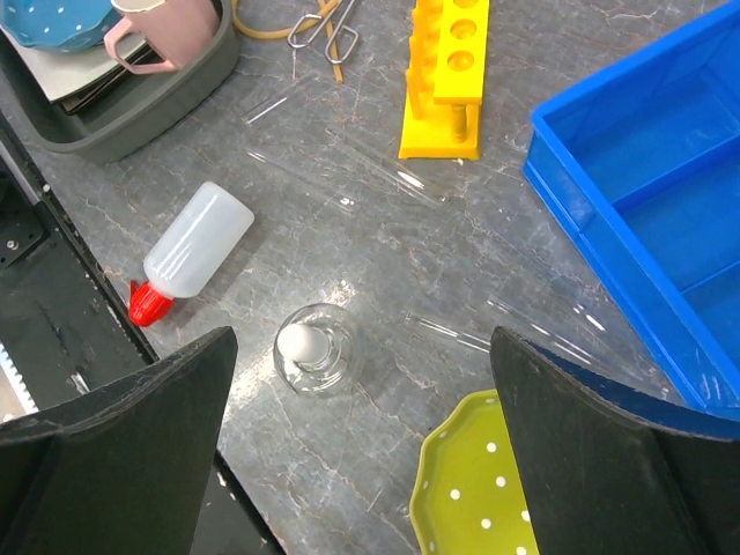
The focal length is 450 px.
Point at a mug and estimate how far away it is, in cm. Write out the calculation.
Position in the image: (178, 28)
Edges: (104, 37), (213, 37)
Size in the image = 213 - 104 = 109 px
True size ≈ 10.2 cm
Depth = focal length × true size / size in the image = 450 × 10.2 / 109 = 42.1 cm
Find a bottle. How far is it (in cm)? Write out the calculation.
Position in the image: (186, 257)
Edges: (134, 323), (233, 196)
Size in the image = √((233 - 134)² + (323 - 196)²) = 161 px
True size ≈ 15.0 cm
Depth = focal length × true size / size in the image = 450 × 15.0 / 161 = 41.9 cm
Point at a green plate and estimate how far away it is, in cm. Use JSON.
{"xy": [468, 505], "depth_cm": 35.5}
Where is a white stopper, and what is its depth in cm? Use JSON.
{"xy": [302, 343], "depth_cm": 31.3}
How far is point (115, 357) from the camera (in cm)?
45.1
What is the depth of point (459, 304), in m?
0.407
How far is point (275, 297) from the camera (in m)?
0.440
